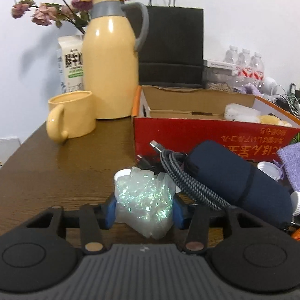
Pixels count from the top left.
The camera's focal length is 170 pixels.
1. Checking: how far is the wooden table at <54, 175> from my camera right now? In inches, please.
8.6 inches
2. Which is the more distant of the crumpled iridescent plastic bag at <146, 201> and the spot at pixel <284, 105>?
the spot at pixel <284, 105>
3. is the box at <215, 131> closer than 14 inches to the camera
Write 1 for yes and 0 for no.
1
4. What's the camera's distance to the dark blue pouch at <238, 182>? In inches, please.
5.4 inches
